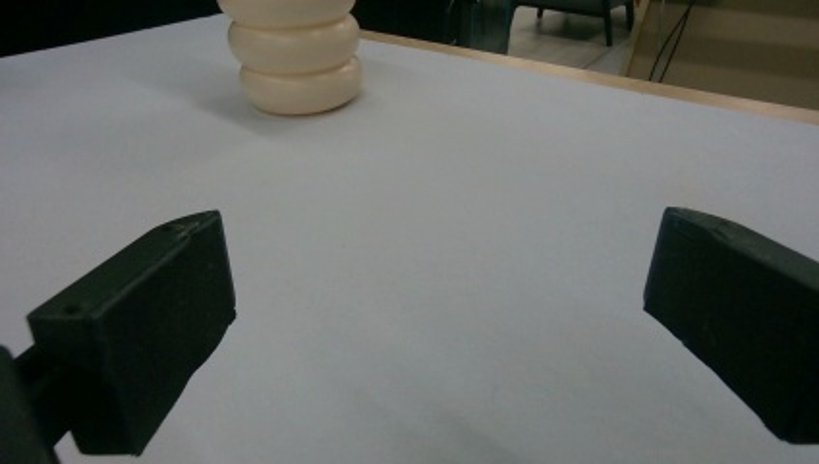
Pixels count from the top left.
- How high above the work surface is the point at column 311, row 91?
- roughly 0.8 inches
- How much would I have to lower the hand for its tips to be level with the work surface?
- roughly 2.5 inches
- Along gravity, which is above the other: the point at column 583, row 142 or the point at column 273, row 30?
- the point at column 273, row 30
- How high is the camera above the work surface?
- roughly 5.5 inches
